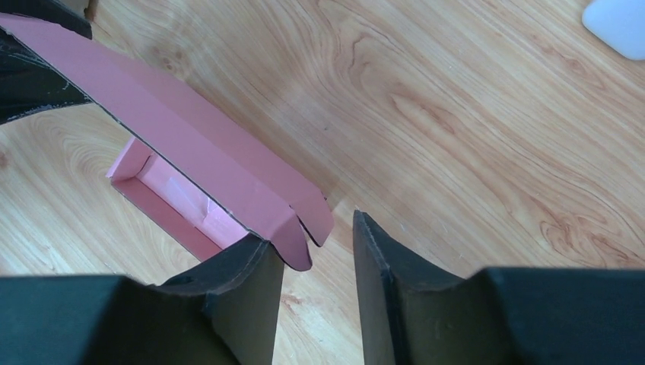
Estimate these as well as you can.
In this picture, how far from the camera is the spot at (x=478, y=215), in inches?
About 8.3 inches from the camera.

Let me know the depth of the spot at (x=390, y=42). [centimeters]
Close to 21.5 centimeters.

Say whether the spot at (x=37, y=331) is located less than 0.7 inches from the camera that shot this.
No.

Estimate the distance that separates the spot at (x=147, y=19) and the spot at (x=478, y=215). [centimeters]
approx 27.5 centimeters

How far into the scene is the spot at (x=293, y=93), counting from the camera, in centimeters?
Depth: 22.7 centimeters.

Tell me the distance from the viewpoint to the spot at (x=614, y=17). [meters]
Close to 0.180 meters.

